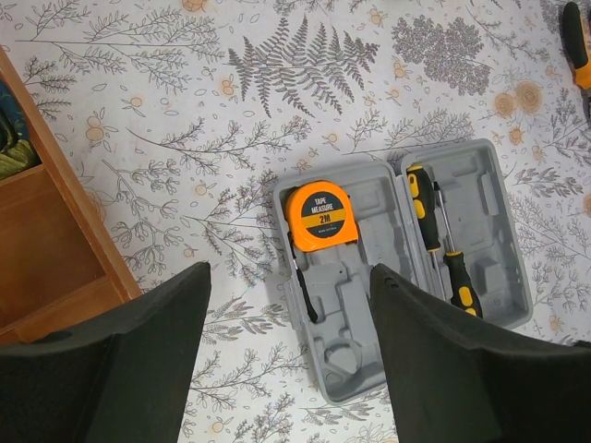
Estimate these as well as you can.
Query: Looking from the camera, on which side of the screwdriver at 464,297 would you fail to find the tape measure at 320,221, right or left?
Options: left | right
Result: right
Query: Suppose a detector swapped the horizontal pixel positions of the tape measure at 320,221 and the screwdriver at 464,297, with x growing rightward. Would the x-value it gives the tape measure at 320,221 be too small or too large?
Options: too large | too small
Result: too large
